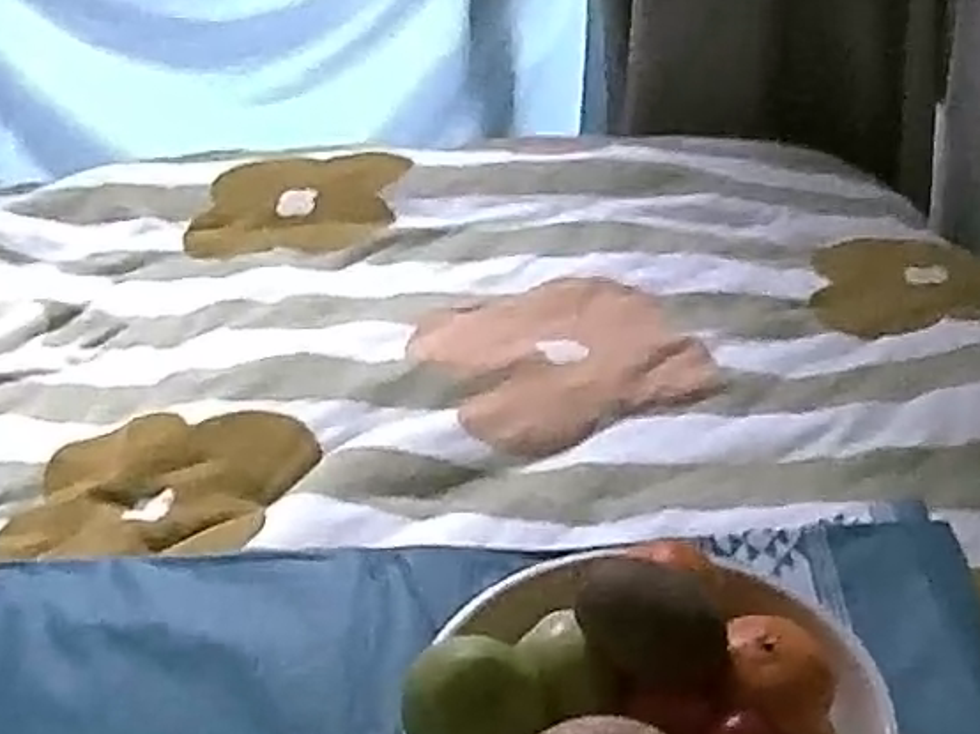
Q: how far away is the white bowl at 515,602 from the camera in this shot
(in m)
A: 0.48 m
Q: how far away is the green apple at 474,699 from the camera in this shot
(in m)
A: 0.39 m
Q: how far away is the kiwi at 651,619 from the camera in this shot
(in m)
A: 0.40 m
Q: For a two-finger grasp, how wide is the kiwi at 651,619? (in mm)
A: 57 mm
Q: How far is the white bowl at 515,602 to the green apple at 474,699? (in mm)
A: 98 mm
